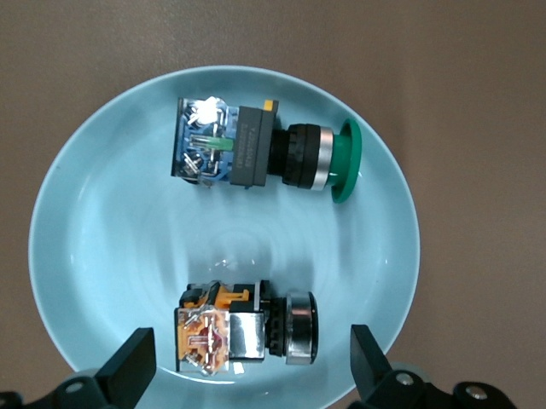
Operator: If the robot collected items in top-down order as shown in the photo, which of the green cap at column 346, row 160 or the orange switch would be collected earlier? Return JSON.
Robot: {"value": "the green cap"}
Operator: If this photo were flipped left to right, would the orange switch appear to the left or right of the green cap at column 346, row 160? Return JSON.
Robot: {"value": "right"}
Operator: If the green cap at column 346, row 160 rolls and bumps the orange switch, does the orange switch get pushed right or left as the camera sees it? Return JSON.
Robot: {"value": "left"}
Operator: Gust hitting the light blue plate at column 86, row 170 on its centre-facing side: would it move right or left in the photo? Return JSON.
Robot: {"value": "left"}
